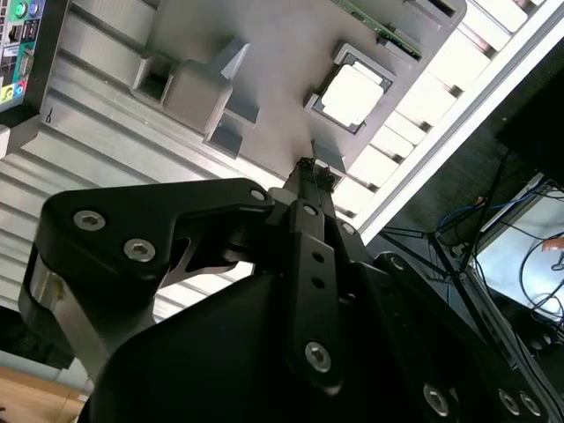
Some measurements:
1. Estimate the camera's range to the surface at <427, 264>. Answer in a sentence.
The camera is 116.5 cm from the surface at <427, 264>.
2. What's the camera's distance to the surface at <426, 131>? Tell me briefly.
Roughly 34.2 cm from the viewpoint.
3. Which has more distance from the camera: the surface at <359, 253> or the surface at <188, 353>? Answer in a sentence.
The surface at <359, 253> is further away.
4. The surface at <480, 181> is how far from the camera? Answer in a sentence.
Its depth is about 131.7 cm.
